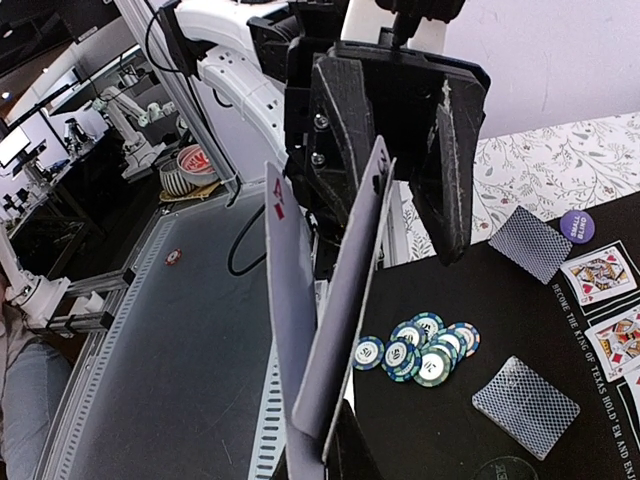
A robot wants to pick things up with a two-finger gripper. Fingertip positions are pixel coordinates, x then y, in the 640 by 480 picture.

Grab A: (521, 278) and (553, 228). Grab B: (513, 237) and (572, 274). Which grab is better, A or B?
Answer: A

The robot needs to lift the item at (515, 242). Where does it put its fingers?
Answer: [[520, 279], [561, 232]]

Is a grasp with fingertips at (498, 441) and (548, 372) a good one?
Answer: Yes

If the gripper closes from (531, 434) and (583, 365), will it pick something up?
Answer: No

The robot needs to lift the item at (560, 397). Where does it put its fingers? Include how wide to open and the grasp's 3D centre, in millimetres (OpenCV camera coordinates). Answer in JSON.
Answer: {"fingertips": [[496, 440], [552, 372]], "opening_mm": 83, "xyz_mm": [182, 150, 241]}

